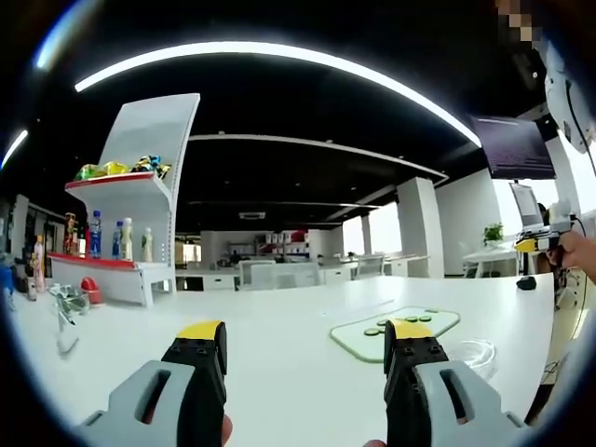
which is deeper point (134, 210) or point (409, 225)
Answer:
point (409, 225)
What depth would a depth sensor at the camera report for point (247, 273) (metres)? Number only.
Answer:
2.25
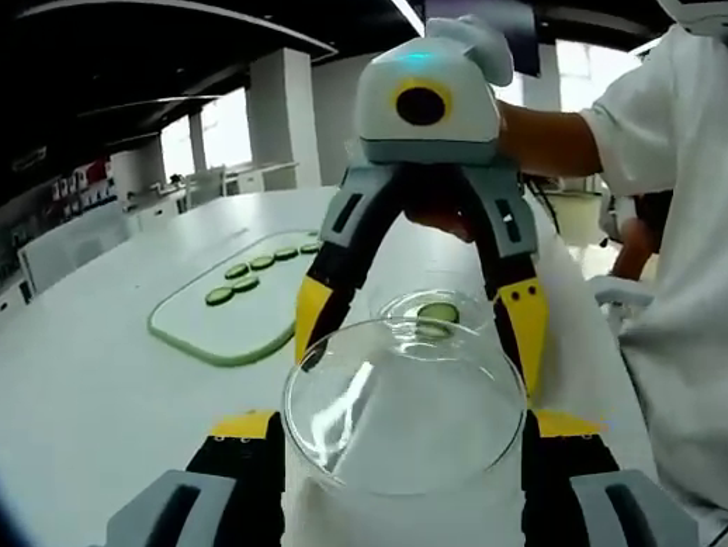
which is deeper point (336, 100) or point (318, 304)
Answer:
point (336, 100)
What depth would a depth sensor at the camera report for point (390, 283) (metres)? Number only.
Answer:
0.29
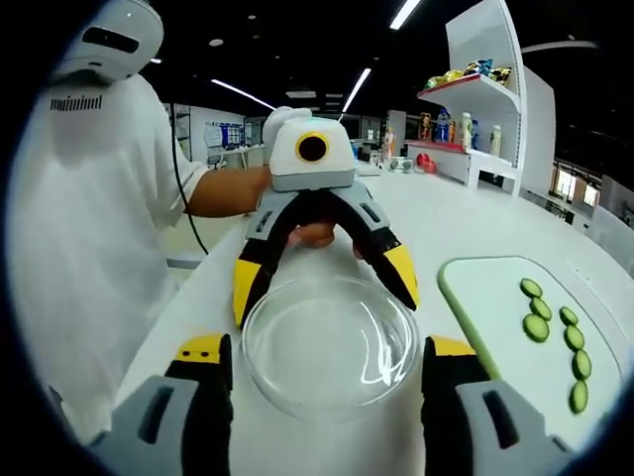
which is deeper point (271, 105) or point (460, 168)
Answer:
point (271, 105)
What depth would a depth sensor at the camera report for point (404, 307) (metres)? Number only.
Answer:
0.14
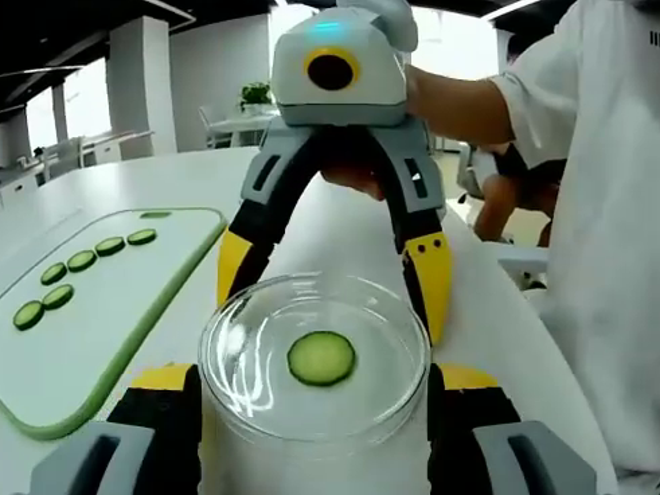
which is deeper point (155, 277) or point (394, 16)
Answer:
point (155, 277)
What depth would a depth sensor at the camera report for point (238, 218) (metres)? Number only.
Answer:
0.16
